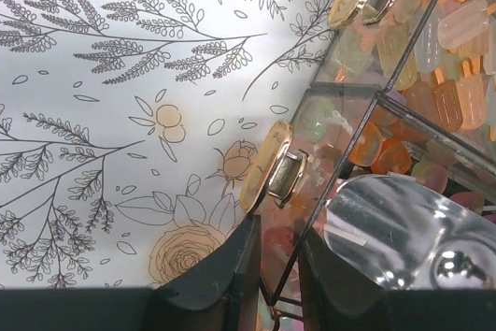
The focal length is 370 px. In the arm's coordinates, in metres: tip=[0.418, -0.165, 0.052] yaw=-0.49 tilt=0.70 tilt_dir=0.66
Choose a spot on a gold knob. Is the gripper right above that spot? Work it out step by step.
Gold knob: pixel (276, 171)
Where the gripper would land: (277, 226)
Offset right in the image ≈ -0.001 m
Offset up in the image ≈ 0.023 m
Image right, in the arm's axes = (cos(yaw), sin(yaw)) = (cos(-0.49), sin(-0.49)) = (0.882, -0.471)
Image up, in the arm's axes = (-sin(yaw), cos(yaw)) = (0.471, 0.882)
Move = offset right · image right + offset up · image up = -0.001 · (0.882, -0.471) + 0.023 · (0.471, 0.882) = (0.010, 0.021) m
Goal = tip + move = (0.418, -0.165) + (0.010, 0.021) = (0.428, -0.144) m
Length of the move = √(0.010² + 0.021²) = 0.023 m
Lined up (within 0.02 m)? 0.023 ≥ 0.02, so no
